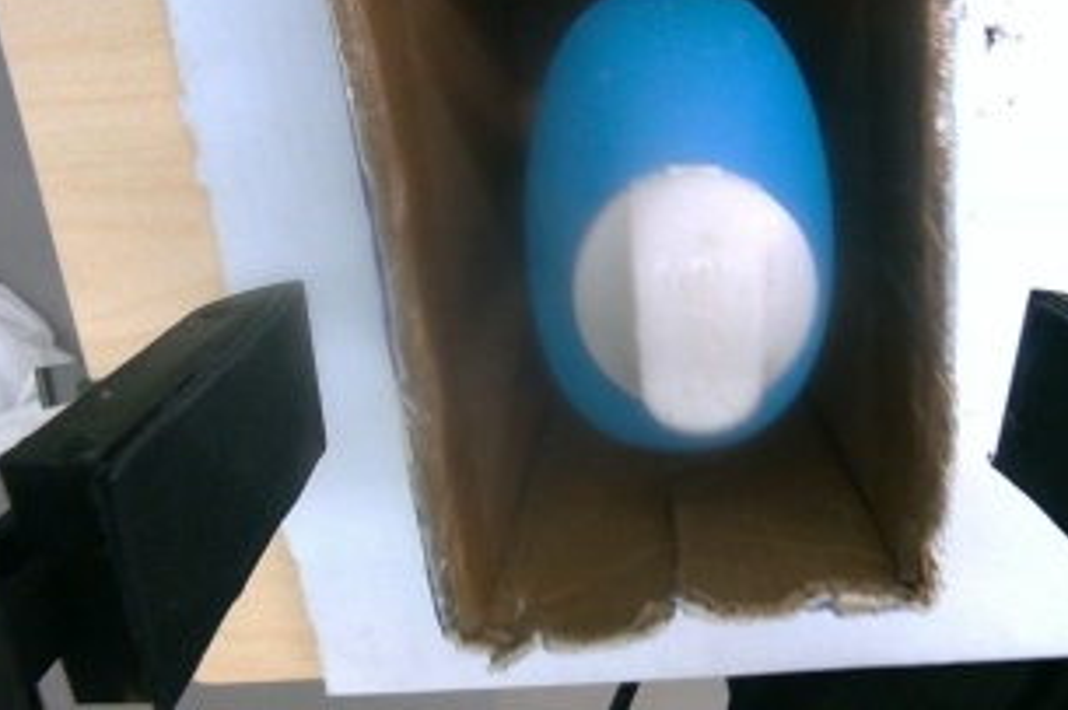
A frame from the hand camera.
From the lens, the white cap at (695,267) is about 12.1 centimetres away.
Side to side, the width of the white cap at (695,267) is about 4.0 centimetres.
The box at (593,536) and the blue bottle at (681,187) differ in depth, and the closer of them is the blue bottle.
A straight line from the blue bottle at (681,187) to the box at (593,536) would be 9.0 centimetres long.
